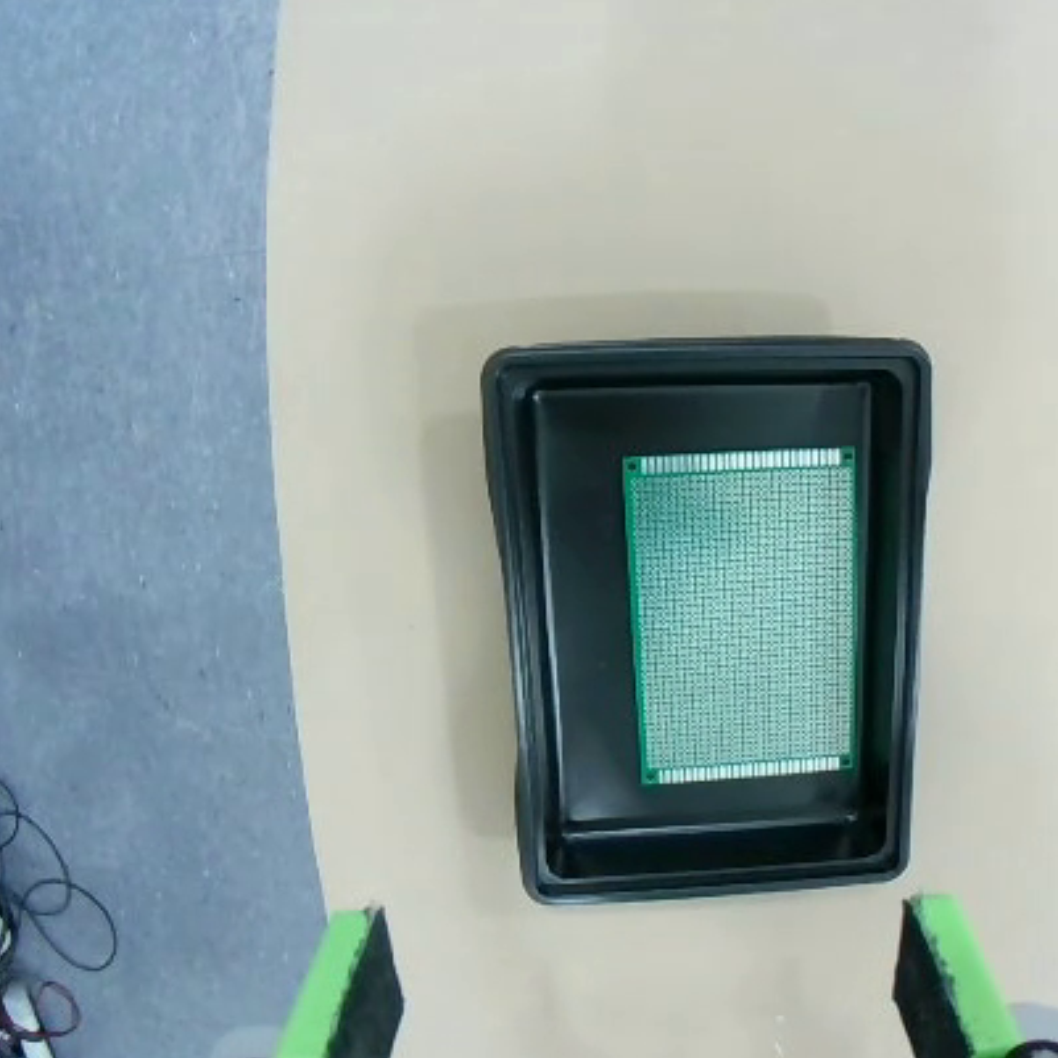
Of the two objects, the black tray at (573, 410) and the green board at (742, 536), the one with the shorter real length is the green board.
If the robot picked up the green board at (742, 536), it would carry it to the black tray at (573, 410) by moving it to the left in the frame.
